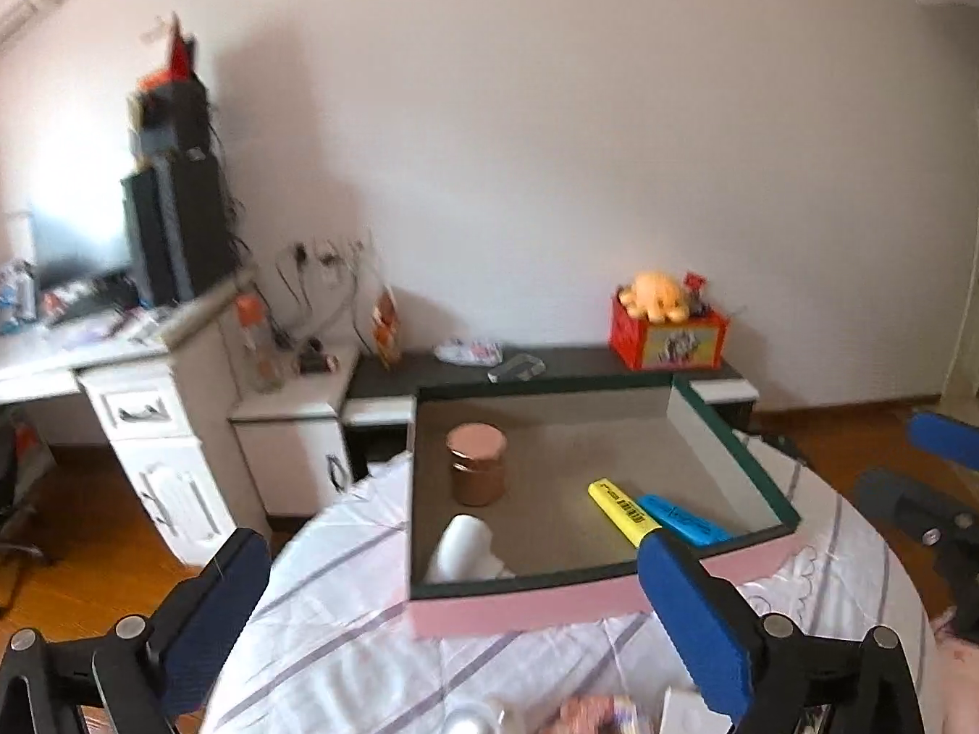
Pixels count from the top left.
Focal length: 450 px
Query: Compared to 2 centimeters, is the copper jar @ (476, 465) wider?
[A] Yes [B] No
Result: A
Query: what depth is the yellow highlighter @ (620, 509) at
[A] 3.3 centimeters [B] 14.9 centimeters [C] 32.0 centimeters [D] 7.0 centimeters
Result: C
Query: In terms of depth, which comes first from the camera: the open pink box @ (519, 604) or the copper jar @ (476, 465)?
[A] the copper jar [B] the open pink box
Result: B
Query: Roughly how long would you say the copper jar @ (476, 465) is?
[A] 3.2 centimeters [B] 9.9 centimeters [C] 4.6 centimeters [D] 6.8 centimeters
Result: D
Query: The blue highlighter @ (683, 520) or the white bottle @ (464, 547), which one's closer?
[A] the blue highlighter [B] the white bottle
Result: B
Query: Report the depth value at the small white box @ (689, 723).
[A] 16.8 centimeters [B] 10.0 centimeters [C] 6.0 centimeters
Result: A
